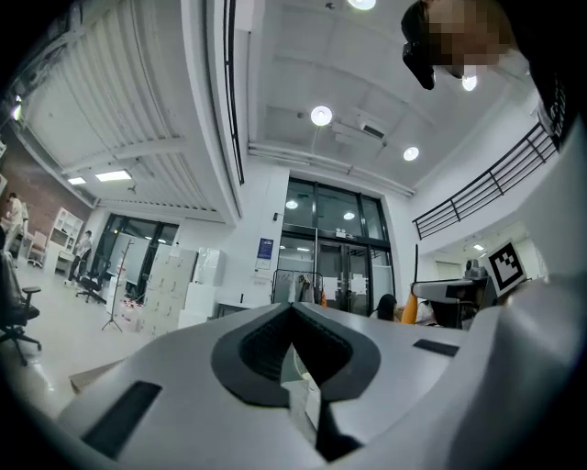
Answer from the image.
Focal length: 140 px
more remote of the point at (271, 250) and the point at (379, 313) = The point at (271, 250)
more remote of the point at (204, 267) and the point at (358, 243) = The point at (358, 243)
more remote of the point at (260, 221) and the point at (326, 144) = The point at (326, 144)
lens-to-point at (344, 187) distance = 4.35 meters
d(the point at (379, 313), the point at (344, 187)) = 4.13 meters
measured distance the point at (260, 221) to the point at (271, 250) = 0.72 meters
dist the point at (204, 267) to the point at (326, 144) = 4.83 meters
